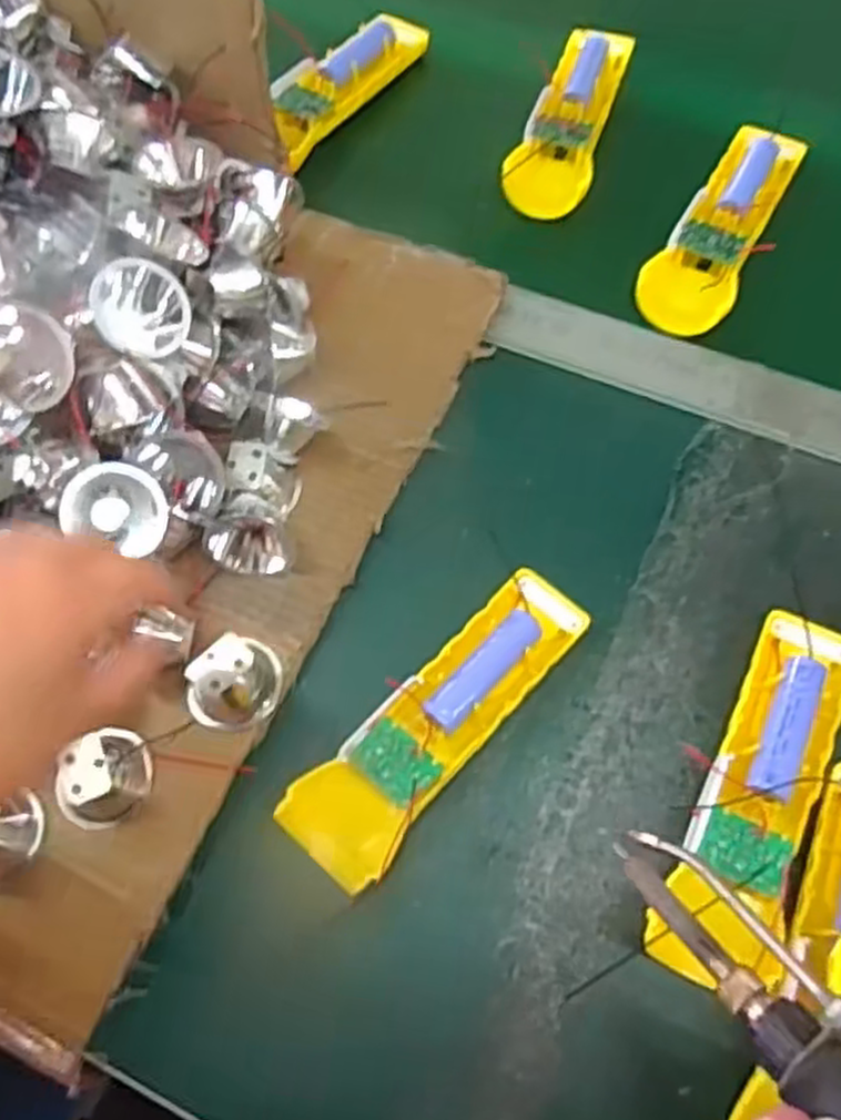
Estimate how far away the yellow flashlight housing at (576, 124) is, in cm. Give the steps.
Opposite edges: (620, 33), (524, 217)
Physical span ~ 13.1 cm
Span in pixels = sqrt((620 - 524)**2 + (217 - 33)**2) = 208 px
Focal length ~ 870 px
Distance = focal length * physical span / span in pixels = 870 * 13.1 / 208 = 54.8 cm
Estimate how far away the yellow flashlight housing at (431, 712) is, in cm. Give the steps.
Opposite edges: (310, 859), (570, 600)
Physical span ~ 16.4 cm
Span in pixels = sqrt((570 - 310)**2 + (859 - 600)**2) = 367 px
Distance = focal length * physical span / span in pixels = 870 * 16.4 / 367 = 38.9 cm
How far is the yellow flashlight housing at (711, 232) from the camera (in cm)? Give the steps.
Opposite edges: (763, 128), (666, 333)
Physical span ~ 13.2 cm
Span in pixels = sqrt((763 - 666)**2 + (333 - 128)**2) = 227 px
Distance = focal length * physical span / span in pixels = 870 * 13.2 / 227 = 50.6 cm
